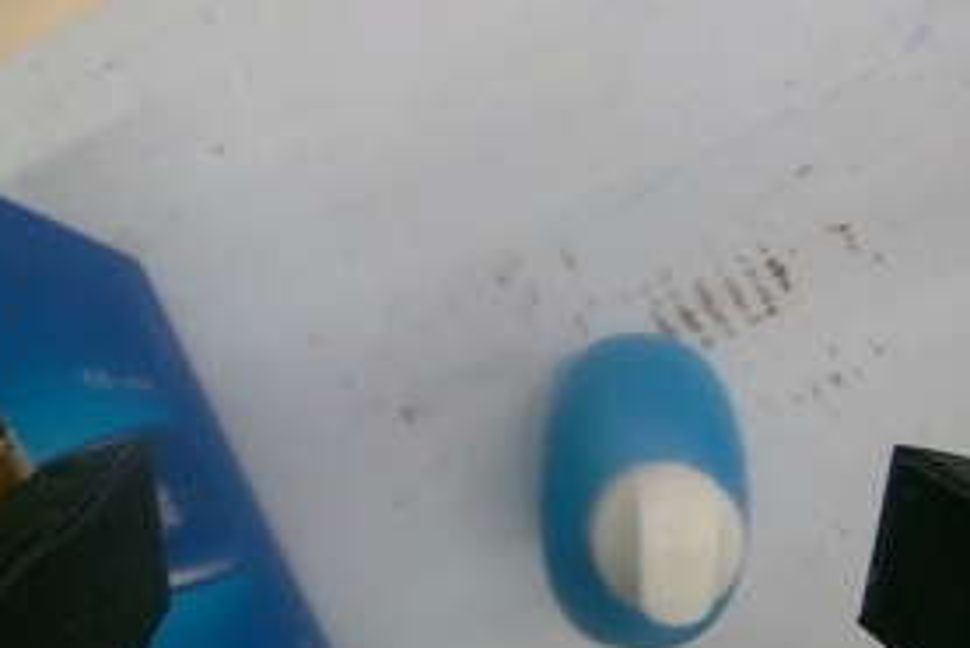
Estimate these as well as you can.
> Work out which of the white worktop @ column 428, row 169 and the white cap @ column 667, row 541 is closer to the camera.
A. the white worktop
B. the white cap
B. the white cap
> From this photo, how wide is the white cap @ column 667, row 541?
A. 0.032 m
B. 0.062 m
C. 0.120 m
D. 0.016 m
A. 0.032 m
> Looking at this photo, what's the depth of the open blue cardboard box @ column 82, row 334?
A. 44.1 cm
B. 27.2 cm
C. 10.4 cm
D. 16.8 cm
B. 27.2 cm
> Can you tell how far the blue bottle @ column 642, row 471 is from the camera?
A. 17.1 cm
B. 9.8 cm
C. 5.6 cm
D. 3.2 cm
A. 17.1 cm
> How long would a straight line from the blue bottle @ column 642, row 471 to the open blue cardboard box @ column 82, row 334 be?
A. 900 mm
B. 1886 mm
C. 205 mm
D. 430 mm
C. 205 mm
